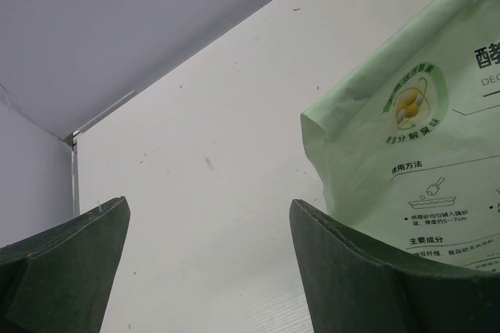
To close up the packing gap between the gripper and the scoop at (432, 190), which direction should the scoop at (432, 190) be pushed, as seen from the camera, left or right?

Left.

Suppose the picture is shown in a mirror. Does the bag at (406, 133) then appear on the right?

No.

